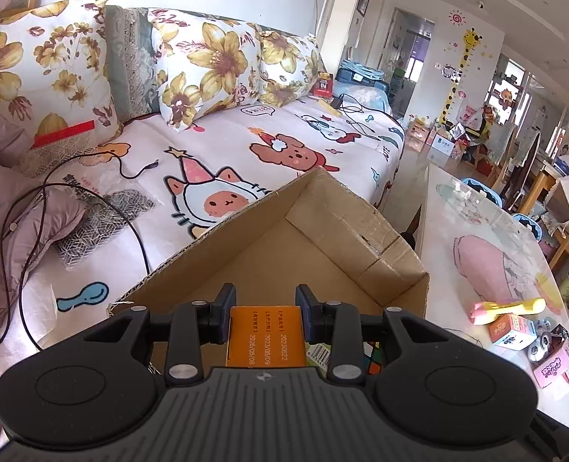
Find the depth of the surface at (268, 285). Use a full sentence.
The camera is separated from the surface at (268, 285) by 28.8 centimeters.
Does the surface at (362, 142) sit beyond the 50 centimeters mark from the camera? Reply YES or NO.
YES
does the camera sit more than 20 centimeters from the surface at (252, 244)
Reply YES or NO.
YES
